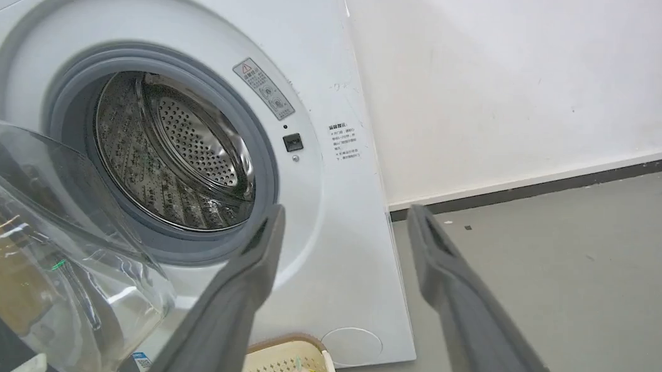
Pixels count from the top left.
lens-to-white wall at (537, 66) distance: 78.0 centimeters
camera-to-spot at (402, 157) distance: 91.2 centimeters
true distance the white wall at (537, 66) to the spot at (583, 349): 66.4 centimeters
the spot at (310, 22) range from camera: 32.6 centimeters
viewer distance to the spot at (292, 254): 48.1 centimeters
